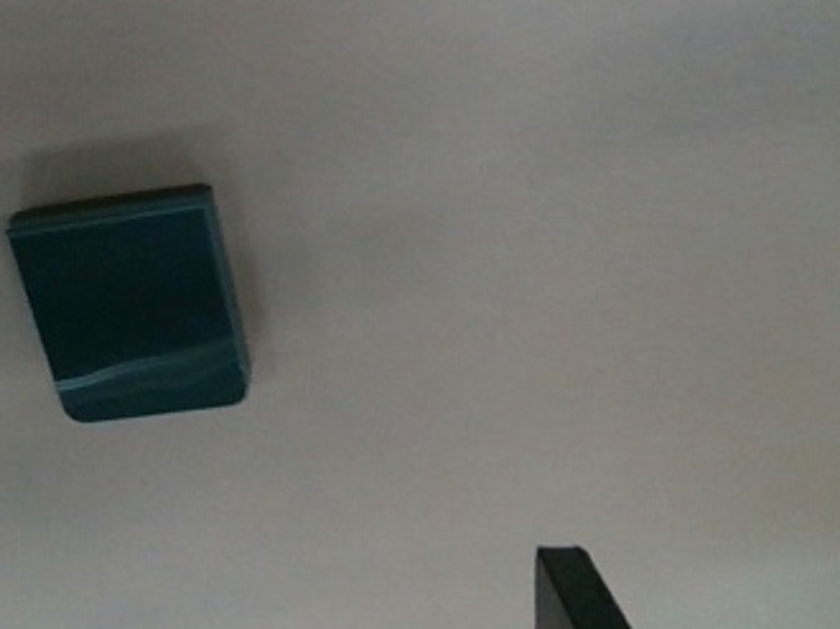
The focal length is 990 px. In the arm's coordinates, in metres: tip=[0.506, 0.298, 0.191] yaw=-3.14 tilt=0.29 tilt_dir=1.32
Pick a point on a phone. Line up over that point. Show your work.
Phone: pixel (131, 306)
Going straight down, the gripper lands at: (315, 167)
Gap right in the picture: about -0.064 m
Gap up in the picture: about -0.046 m
Picture right, in the arm's axes = (cos(yaw), sin(yaw)) = (cos(-3.14), sin(-3.14)) = (-1.000, -0.002)
Picture up, in the arm's axes = (-sin(yaw), cos(yaw)) = (0.002, -1.000)
Move = gap right * picture right + gap up * picture up = -0.064 * (-1.000, -0.002) + (-0.046) * (0.002, -1.000) = (0.064, 0.046) m
New position = tip + move = (0.506, 0.298) + (0.064, 0.046) = (0.570, 0.344) m
Length of the move = sqrt(0.064^2 + 0.046^2) = 0.079 m
Lined up before moving (within 0.02 m)? 0.079 >= 0.02, so no
